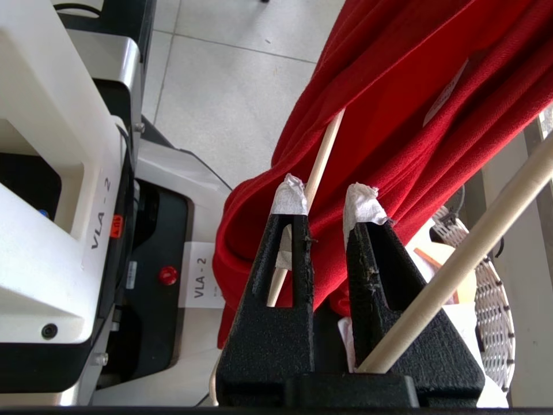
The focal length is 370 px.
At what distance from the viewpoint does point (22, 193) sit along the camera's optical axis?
1.105 feet

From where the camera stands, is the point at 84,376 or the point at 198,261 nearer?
the point at 84,376

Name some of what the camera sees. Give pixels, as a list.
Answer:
- hanger rod (527,179)
- garment (413,103)

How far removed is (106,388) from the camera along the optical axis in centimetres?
51.4

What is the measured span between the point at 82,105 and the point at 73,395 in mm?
206

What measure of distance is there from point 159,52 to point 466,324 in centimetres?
97.7

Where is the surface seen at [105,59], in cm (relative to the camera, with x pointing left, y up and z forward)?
(16.3, 14.1, 36.2)

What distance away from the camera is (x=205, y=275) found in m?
0.592

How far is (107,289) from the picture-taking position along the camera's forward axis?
1.098ft

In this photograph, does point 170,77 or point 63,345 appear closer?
point 63,345

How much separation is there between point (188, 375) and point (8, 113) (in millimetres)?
433

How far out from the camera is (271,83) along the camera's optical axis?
41.65 inches

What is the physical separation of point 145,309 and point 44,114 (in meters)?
0.400

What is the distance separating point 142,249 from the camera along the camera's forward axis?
0.598 metres

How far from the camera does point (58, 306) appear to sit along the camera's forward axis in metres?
0.247

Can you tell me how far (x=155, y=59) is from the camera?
1.020 meters

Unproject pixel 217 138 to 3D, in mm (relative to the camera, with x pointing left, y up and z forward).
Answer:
(150, 177, 967)

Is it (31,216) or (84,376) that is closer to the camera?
(31,216)
